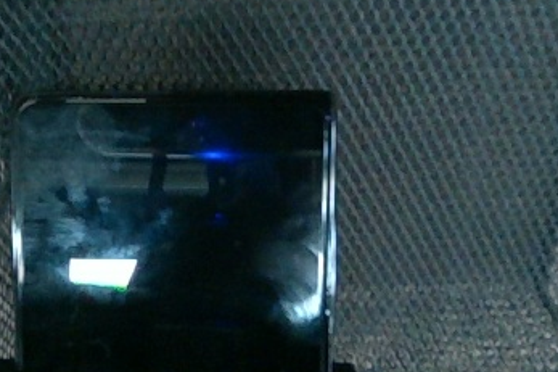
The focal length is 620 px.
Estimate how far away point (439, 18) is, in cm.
26.4
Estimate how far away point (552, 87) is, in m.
0.278
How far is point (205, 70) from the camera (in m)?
0.272
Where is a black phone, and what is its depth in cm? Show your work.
Position in the image: (174, 245)
Opposite edges: (20, 320), (330, 315)
Size in the image = sqrt((330 - 20)^2 + (320 - 315)^2) = 310 px
Actual size ≈ 6.7 cm
Distance from the camera = focal length * actual size / size in the image = 620 * 6.7 / 310 = 13.4 cm
